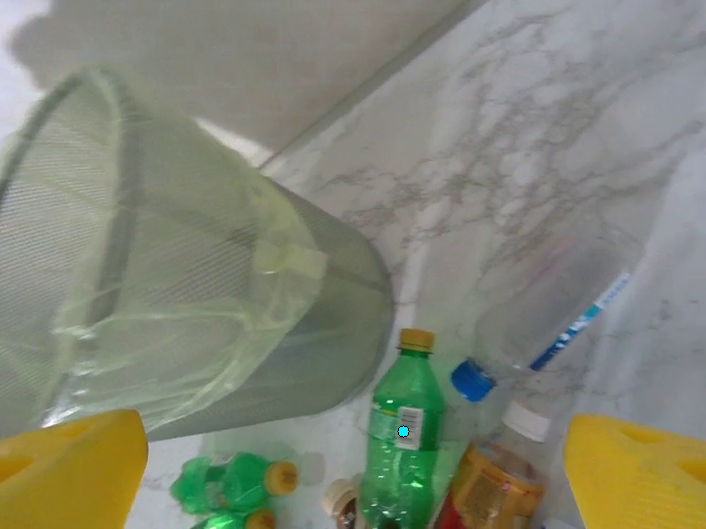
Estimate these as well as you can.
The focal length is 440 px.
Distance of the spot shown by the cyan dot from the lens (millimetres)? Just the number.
335
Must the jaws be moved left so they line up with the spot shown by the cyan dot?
No
